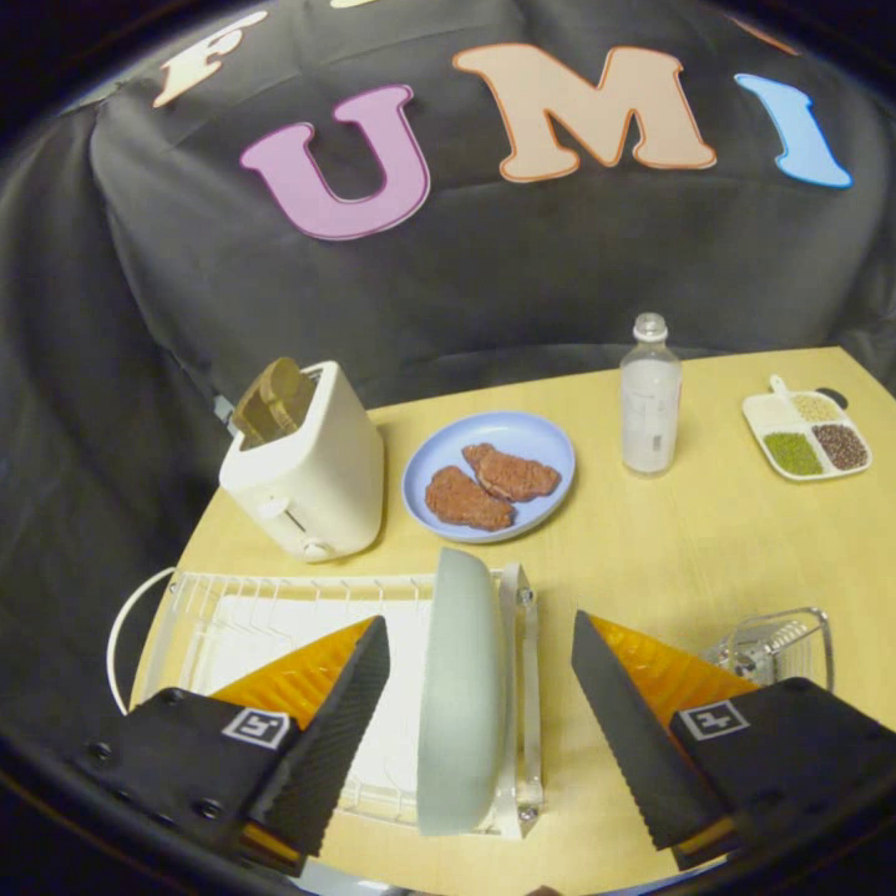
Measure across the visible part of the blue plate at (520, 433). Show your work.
Physical size: about 19.8 cm
Opposite edges: (405, 505), (573, 449)
Apparent size = sqrt((573 - 405)^2 + (505 - 449)^2) = 177 px
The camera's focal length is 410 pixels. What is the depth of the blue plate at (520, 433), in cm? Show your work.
Depth = focal length * physical size / apparent size = 410 * 19.8 / 177 = 45.9 cm
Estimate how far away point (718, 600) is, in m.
0.29
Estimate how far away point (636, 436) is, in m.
0.39
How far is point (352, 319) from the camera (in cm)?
65.4
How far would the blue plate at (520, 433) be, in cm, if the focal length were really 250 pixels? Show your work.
Depth = focal length * physical size / apparent size = 250 * 19.8 / 177 = 28.0 cm
